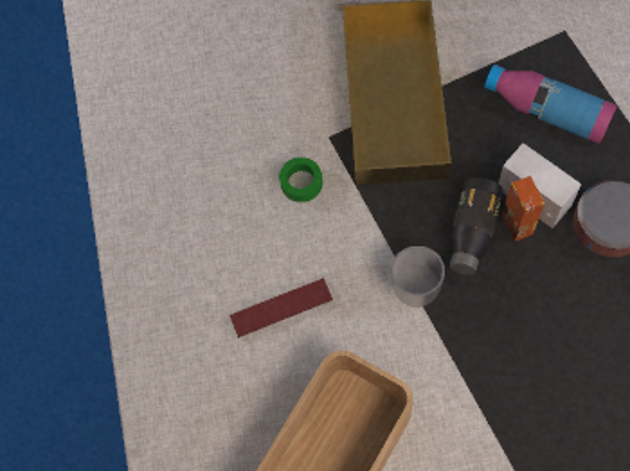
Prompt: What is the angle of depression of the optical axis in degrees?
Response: 67

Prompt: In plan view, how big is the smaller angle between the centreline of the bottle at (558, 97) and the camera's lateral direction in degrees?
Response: 27

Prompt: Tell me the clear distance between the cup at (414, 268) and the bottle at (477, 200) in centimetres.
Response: 1.2

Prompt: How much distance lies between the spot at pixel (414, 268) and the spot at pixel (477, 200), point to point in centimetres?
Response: 10.5

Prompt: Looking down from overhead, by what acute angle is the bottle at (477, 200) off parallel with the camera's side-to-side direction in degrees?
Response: 73

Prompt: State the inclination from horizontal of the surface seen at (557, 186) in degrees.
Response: 0

